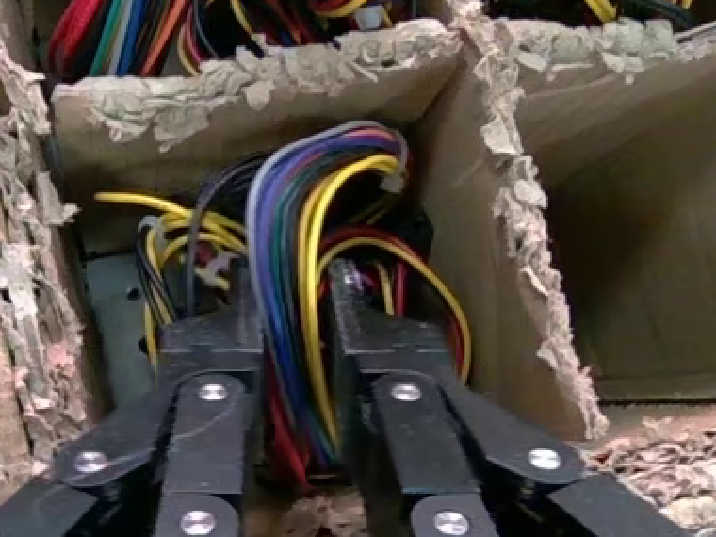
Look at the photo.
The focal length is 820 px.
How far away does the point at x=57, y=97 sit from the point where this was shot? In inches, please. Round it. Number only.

6

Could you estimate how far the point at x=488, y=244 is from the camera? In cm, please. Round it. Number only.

19

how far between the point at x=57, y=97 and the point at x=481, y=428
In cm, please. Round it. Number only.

11

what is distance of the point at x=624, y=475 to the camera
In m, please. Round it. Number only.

0.16

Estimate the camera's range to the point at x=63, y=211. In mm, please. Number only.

156

